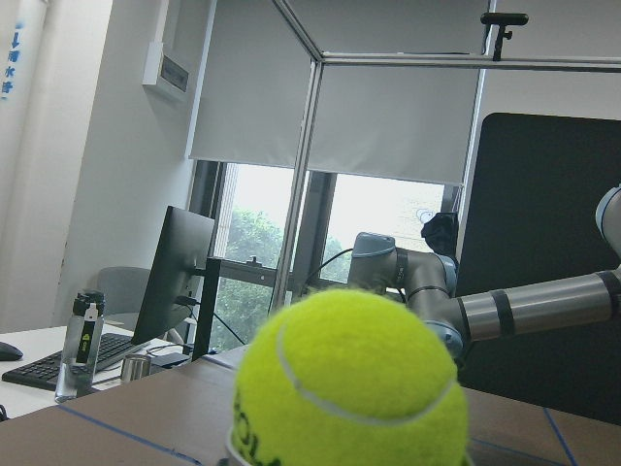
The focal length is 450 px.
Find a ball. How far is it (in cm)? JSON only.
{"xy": [345, 382], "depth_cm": 13.6}
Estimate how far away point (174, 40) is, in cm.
269.3
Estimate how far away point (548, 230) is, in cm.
210.5
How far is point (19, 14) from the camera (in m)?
2.172
